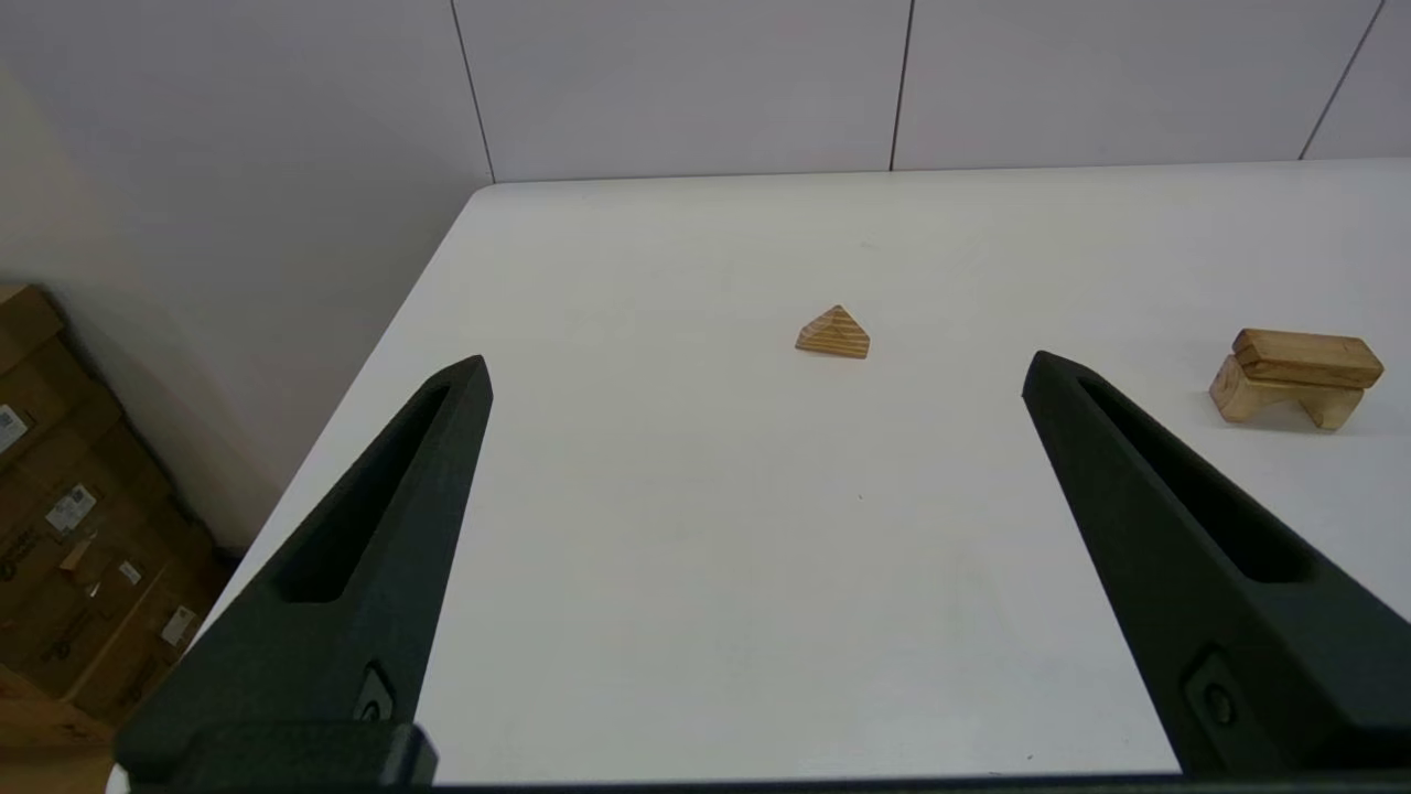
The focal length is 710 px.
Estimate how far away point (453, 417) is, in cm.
10.1
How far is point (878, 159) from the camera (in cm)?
69.5
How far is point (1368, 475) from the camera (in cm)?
38.2
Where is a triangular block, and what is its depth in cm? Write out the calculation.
Pixel: (830, 334)
Edge pixels: (806, 325), (866, 334)
Size in pixels = sqrt((866 - 806)**2 + (334 - 325)**2) = 61 px
Real size ~ 4.1 cm
Depth = focal length * real size / size in pixels = 710 * 4.1 / 61 = 47.7 cm
